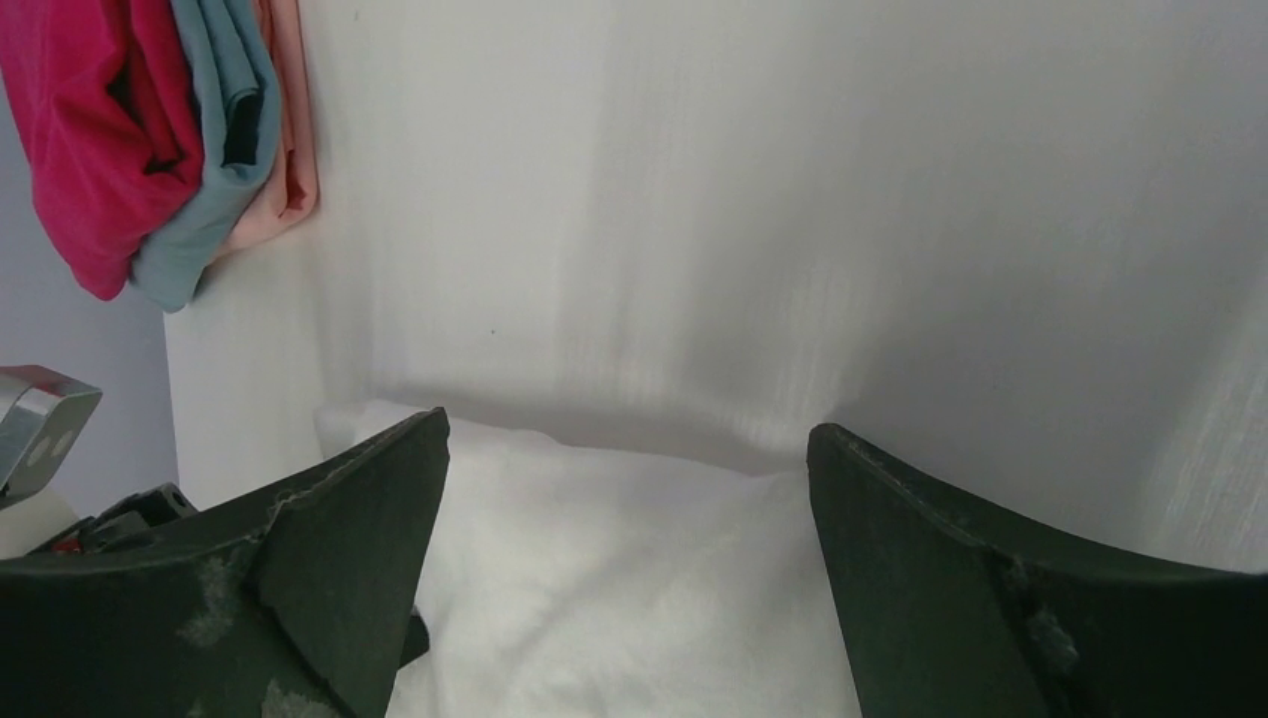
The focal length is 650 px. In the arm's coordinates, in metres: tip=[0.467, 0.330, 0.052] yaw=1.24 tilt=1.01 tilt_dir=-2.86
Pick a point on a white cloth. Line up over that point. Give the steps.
White cloth: at (627, 594)
Spot straight below the gripper: (704, 415)
Offset right in the picture ≈ -0.010 m
Offset up in the picture ≈ -0.047 m
Picture right, in the arm's axes = (cos(yaw), sin(yaw)) = (cos(1.24), sin(1.24)) = (0.325, 0.946)
Picture up, in the arm's axes = (-sin(yaw), cos(yaw)) = (-0.946, 0.325)
Move = offset right × picture right + offset up × picture up = -0.010 × (0.325, 0.946) + (-0.047) × (-0.946, 0.325) = (0.041, -0.025) m
New position = tip + move = (0.467, 0.330) + (0.041, -0.025) = (0.508, 0.305) m
Length of the move = √(0.041² + (-0.025)²) = 0.048 m
Lined up before moving (within 0.02 m)? 0.048 ≥ 0.02, so no
